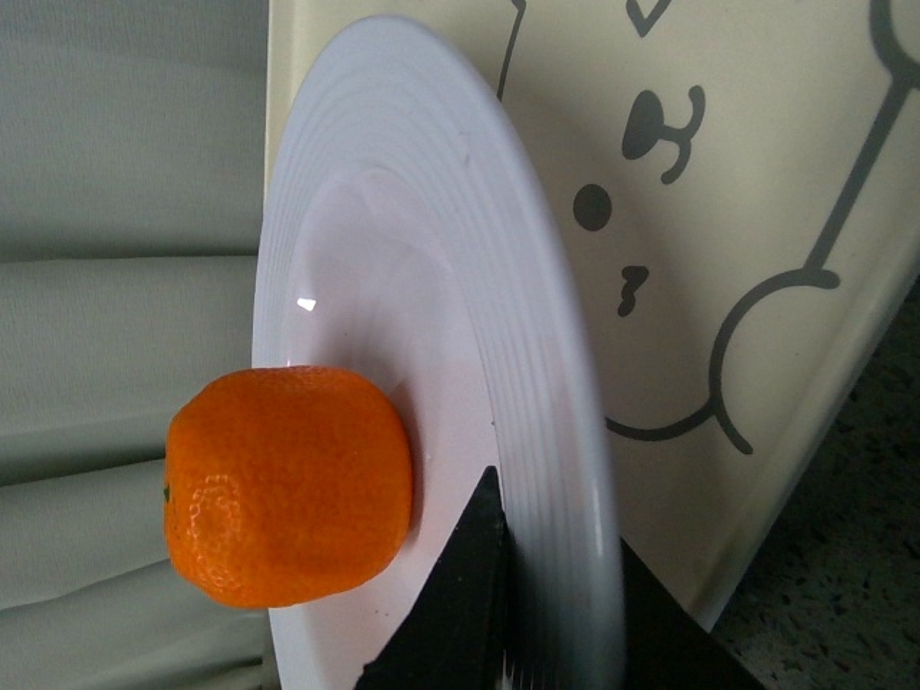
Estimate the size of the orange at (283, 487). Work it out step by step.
Physical span ≈ 6.3 cm
Edge pixels: (166, 487), (411, 487)
Span in pixels = 411 - 166 = 245 px
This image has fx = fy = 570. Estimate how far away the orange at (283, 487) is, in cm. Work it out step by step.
Depth = focal length · physical span / span in pixels = 570 · 6.3 / 245 = 14.7 cm
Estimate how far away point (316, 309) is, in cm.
21.2
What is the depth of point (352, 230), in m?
0.17
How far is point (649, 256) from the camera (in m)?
0.09
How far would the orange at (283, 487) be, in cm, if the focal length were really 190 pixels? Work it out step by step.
Depth = focal length · physical span / span in pixels = 190 · 6.3 / 245 = 4.9 cm
